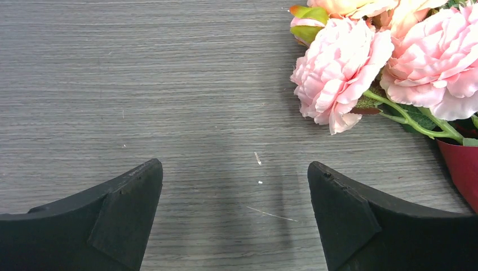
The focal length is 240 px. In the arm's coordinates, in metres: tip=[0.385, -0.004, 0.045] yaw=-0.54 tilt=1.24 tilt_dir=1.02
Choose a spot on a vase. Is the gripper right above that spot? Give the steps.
Vase: pixel (460, 155)
Going straight down, the gripper lands at: (234, 177)
Gap right in the picture ≈ 0.157 m
Gap up in the picture ≈ 0.011 m
Picture right, in the arm's axes = (cos(yaw), sin(yaw)) = (cos(-0.54), sin(-0.54)) = (0.858, -0.514)
Picture up, in the arm's axes = (-sin(yaw), cos(yaw)) = (0.514, 0.858)
Move = gap right · picture right + gap up · picture up = 0.157 · (0.858, -0.514) + 0.011 · (0.514, 0.858) = (0.140, -0.071) m
Goal = tip + move = (0.385, -0.004) + (0.140, -0.071) = (0.525, -0.075) m
Distance to move = √(0.140² + (-0.071)²) = 0.157 m
Lined up (within 0.02 m)? 0.157 ≥ 0.02, so no
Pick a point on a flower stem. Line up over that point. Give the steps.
Flower stem: pixel (448, 132)
Going straight down, the gripper lands at: (234, 177)
Gap right in the picture ≈ 0.150 m
Gap up in the picture ≈ 0.026 m
Picture right, in the arm's axes = (cos(yaw), sin(yaw)) = (cos(-0.54), sin(-0.54)) = (0.858, -0.514)
Picture up, in the arm's axes = (-sin(yaw), cos(yaw)) = (0.514, 0.858)
Move = gap right · picture right + gap up · picture up = 0.150 · (0.858, -0.514) + 0.026 · (0.514, 0.858) = (0.142, -0.055) m
Goal = tip + move = (0.385, -0.004) + (0.142, -0.055) = (0.527, -0.059) m
Distance to move = √(0.142² + (-0.055)²) = 0.152 m
Lined up before the move (within 0.02 m)? 0.152 ≥ 0.02, so no
